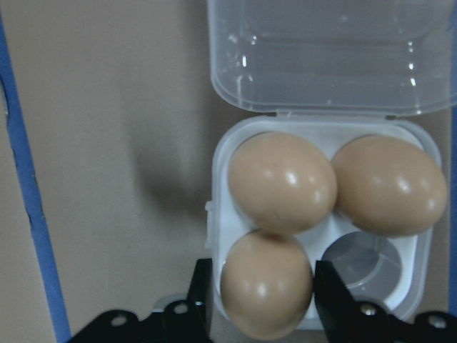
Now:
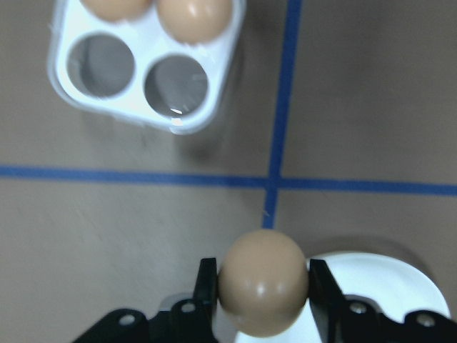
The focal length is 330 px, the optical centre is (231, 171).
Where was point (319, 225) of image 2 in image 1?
out of view
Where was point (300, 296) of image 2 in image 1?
moved
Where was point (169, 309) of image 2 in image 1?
on the gripper
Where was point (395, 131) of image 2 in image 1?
out of view
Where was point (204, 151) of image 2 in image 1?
hidden
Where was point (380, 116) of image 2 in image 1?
out of view
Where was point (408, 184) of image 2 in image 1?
out of view
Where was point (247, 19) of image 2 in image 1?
hidden
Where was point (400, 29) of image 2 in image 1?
out of view
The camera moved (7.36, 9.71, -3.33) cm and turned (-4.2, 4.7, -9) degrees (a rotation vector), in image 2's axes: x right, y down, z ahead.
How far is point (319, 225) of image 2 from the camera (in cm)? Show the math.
Match in image 1: out of view, so can't triangulate
Depth ≈ 26.5 cm
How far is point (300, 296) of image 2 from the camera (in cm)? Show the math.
Match in image 1: it moved, so can't triangulate
Depth ≈ 13.3 cm
